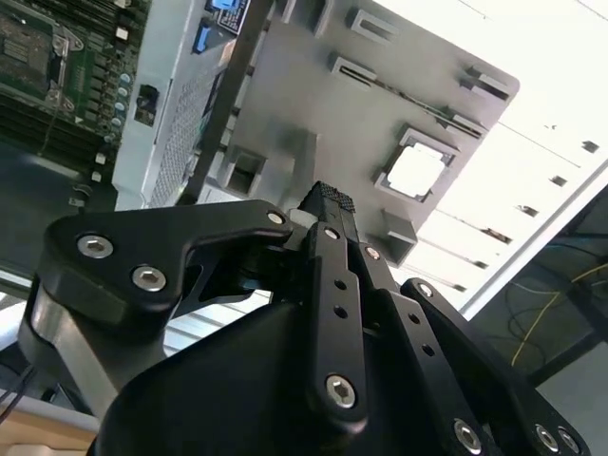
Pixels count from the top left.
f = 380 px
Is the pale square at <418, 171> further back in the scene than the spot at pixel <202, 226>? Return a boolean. True
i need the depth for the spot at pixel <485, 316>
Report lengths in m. 1.55 m
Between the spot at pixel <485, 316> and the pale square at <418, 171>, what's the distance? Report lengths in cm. 143 cm
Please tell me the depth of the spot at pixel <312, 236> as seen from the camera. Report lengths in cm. 12 cm
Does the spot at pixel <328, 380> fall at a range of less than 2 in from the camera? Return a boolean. False
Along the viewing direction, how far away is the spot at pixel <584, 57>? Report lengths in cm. 31 cm
